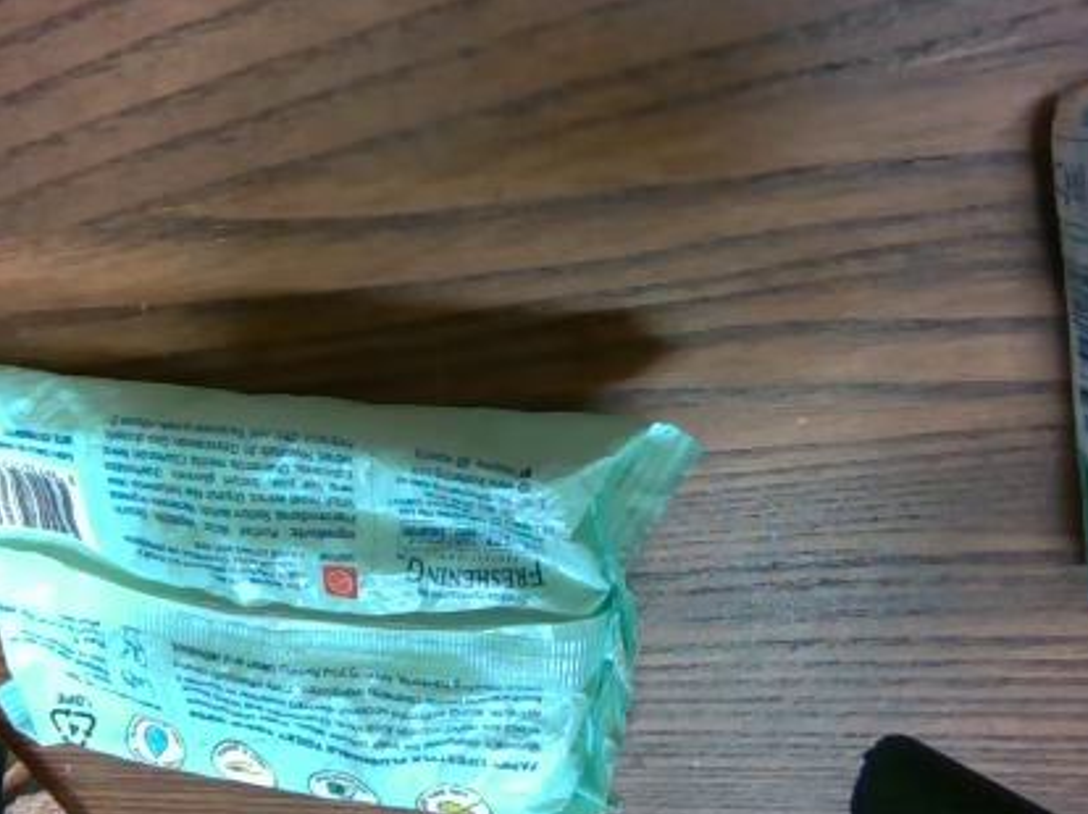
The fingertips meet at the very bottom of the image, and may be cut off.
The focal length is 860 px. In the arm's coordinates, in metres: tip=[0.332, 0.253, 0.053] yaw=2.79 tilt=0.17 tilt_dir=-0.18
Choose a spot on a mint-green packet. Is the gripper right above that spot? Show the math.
Mint-green packet: pixel (314, 589)
Spot straight below the gripper: (490, 596)
Offset right in the image: about -0.027 m
Offset up in the image: about -0.002 m
Image right, in the arm's axes = (cos(yaw), sin(yaw)) = (cos(2.79), sin(2.79)) = (-0.939, 0.344)
Image up, in the arm's axes = (-sin(yaw), cos(yaw)) = (-0.344, -0.939)
Move = offset right * image right + offset up * image up = -0.027 * (-0.939, 0.344) + (-0.002) * (-0.344, -0.939) = (0.026, -0.007) m
Target = tip + move = (0.332, 0.253) + (0.026, -0.007) = (0.358, 0.246) m
Length of the move = sqrt(0.026^2 + (-0.007)^2) = 0.027 m
Lined up (within 0.02 m)? 0.027 >= 0.02, so no
